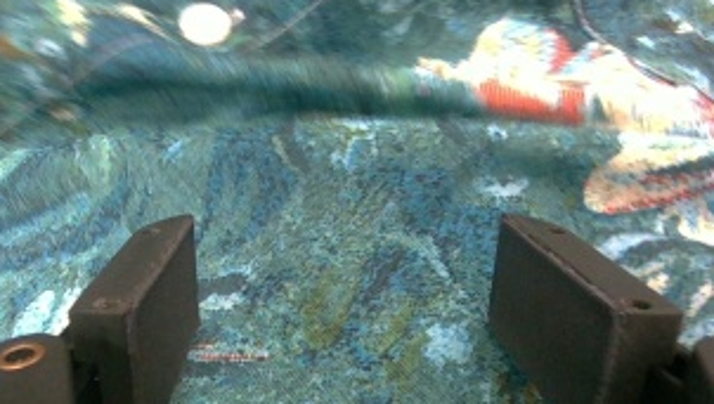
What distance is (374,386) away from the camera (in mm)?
104

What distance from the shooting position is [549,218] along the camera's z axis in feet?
0.39

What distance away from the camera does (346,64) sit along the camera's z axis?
5.50 inches

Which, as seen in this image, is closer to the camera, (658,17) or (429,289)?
(429,289)

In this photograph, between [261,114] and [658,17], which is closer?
[261,114]

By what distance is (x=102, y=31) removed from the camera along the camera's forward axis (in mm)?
144

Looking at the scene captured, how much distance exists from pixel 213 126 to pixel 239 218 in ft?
0.10

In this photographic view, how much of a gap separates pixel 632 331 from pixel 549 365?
0.050 ft

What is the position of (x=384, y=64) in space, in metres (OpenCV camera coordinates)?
(0.007, -0.037, 0.140)

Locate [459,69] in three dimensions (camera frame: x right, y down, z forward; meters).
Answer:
(0.026, -0.035, 0.140)

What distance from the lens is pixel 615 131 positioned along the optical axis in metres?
0.13

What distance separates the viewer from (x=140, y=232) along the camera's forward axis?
0.280 ft

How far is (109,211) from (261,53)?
0.06 metres

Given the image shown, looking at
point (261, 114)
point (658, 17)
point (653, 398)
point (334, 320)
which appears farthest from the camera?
point (658, 17)

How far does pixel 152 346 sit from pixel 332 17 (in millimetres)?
111

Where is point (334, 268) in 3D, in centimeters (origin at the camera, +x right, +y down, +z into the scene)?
(-0.5, 1.5, 11.6)

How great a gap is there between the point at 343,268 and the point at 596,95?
0.08 metres

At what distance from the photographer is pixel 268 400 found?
0.10 meters

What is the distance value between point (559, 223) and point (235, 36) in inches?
3.90

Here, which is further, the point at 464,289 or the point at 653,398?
the point at 464,289

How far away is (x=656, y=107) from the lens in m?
0.13

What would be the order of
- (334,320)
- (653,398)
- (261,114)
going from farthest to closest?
(261,114)
(334,320)
(653,398)

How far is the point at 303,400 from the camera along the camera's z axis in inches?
3.96
